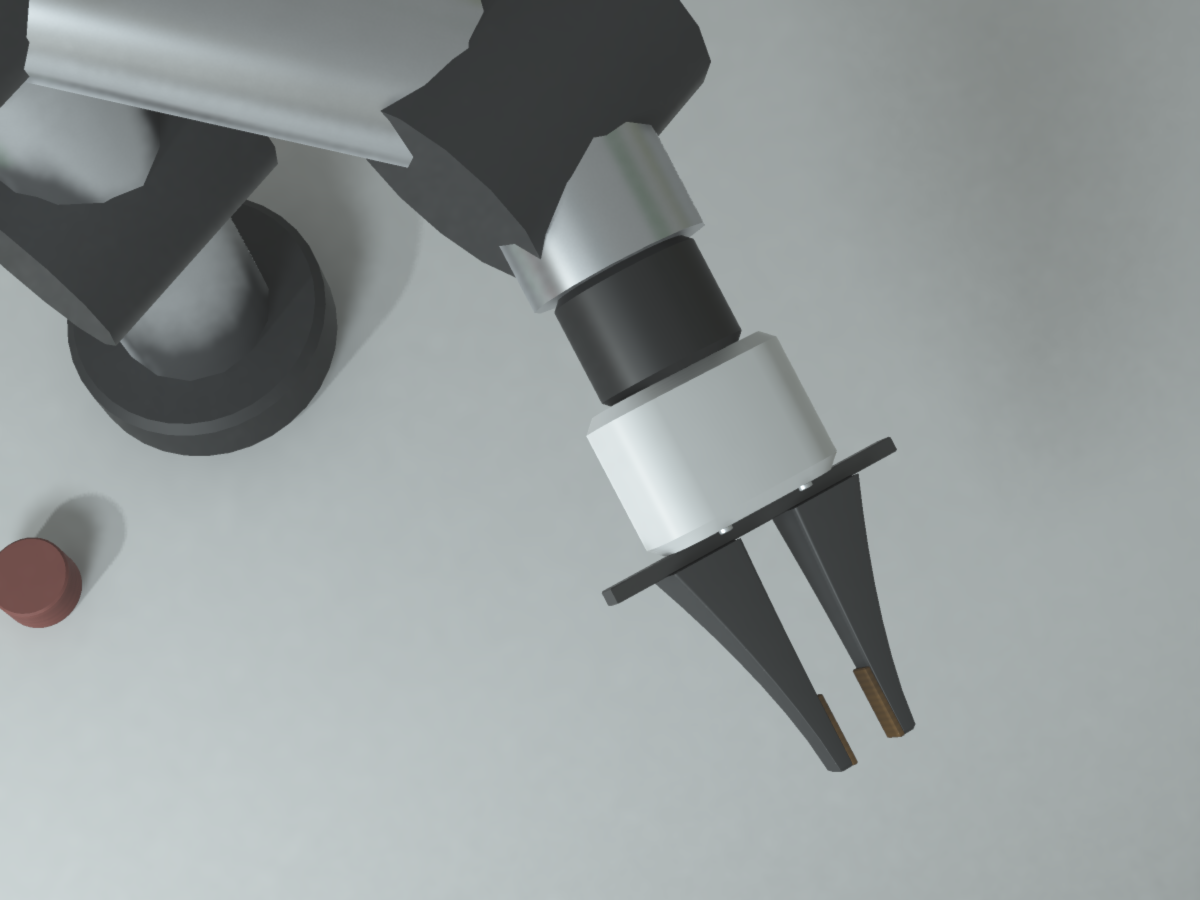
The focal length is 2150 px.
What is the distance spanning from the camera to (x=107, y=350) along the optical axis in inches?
37.54

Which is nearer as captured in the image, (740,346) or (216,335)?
(740,346)

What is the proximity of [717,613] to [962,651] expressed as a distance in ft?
0.68

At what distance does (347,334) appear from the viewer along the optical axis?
985mm

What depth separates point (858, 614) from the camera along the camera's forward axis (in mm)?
761

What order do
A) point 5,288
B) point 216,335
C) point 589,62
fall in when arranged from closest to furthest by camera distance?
point 589,62 < point 216,335 < point 5,288

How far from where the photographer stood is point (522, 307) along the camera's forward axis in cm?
98.3

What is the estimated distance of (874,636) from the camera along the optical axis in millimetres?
763

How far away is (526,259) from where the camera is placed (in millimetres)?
746

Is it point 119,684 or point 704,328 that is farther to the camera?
point 119,684

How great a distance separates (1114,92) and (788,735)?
33.9cm

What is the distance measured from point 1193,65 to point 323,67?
0.47 m

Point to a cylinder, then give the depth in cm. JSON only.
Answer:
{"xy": [38, 582], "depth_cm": 93.4}

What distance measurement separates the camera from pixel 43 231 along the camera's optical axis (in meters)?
0.79

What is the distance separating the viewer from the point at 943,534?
3.055 feet

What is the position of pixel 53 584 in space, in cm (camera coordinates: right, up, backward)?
(-23.7, -5.8, -93.3)

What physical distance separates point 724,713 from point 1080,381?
217 millimetres

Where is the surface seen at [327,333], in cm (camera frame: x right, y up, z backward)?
(-12.2, 5.2, -96.2)
